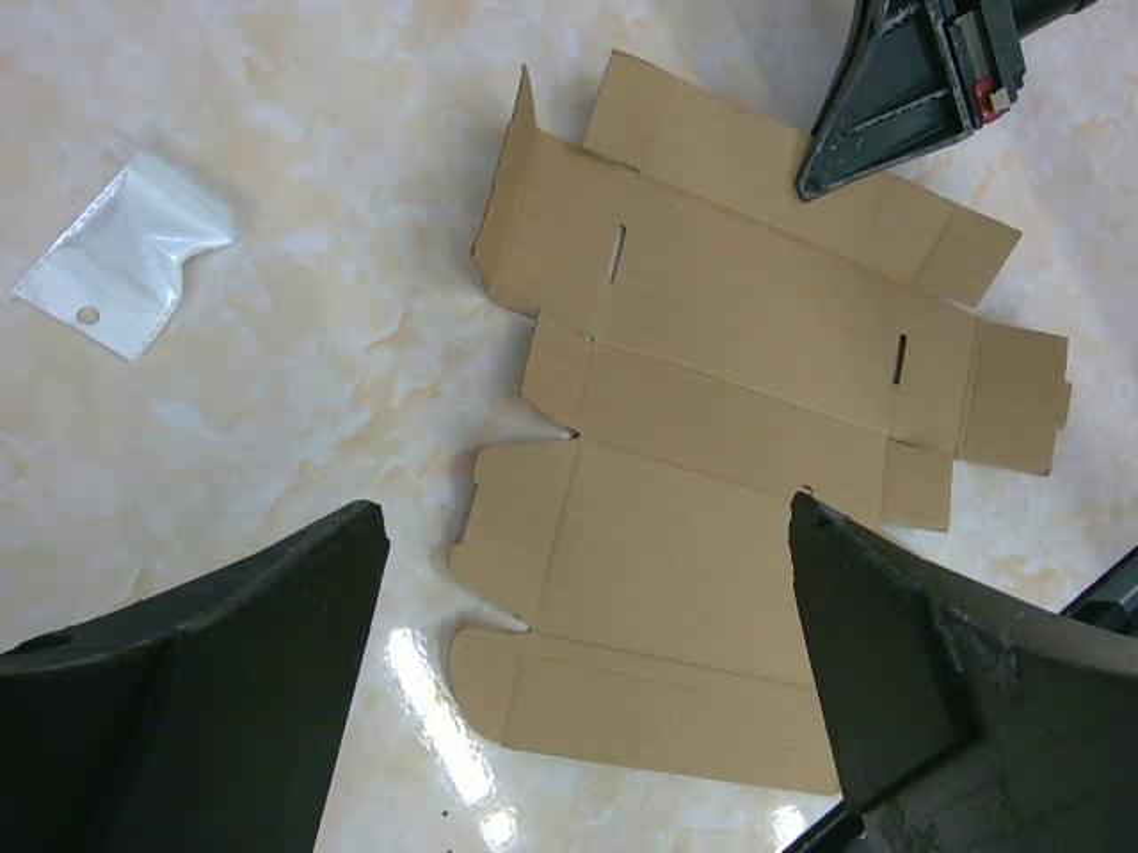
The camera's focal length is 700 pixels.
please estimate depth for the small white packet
Looking through the camera, the small white packet is about 27.1 centimeters away.
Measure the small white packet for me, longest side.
The estimated length of the small white packet is 7.5 centimeters.
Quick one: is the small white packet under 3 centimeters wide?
No.
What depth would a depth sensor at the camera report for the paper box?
The paper box has a depth from the camera of 36.6 centimeters.
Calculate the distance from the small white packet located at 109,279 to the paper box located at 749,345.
The segment joining the small white packet located at 109,279 and the paper box located at 749,345 has a length of 29.2 centimeters.
